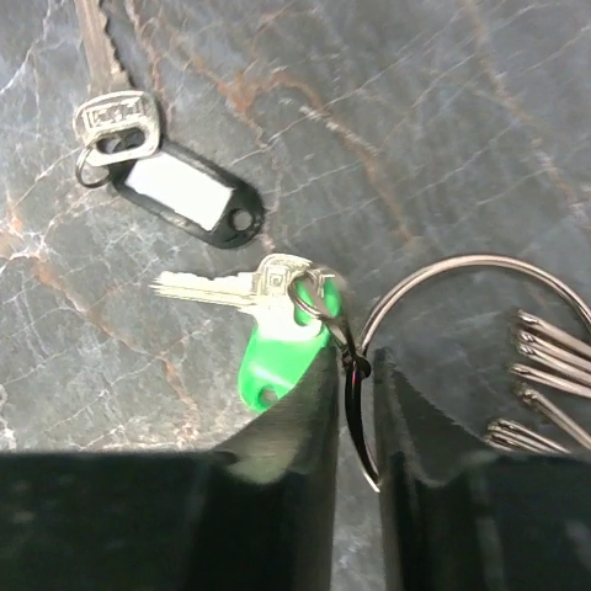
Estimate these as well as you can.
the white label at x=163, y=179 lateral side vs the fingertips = Left.
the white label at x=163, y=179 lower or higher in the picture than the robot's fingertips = Higher.
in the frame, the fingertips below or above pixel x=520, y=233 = Below.
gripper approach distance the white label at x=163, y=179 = 5cm.
